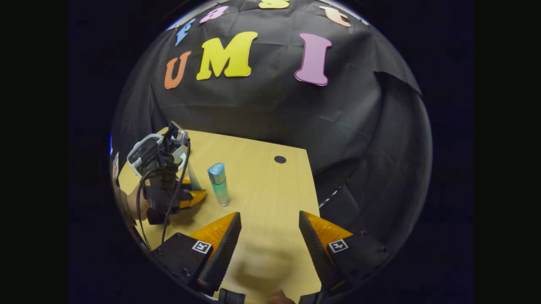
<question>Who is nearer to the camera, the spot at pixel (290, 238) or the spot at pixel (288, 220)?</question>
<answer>The spot at pixel (290, 238) is closer to the camera.</answer>
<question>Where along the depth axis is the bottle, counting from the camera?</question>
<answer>It's about 29.6 centimetres away.</answer>
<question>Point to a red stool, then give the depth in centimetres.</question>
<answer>This photo doesn't show any red stool.</answer>
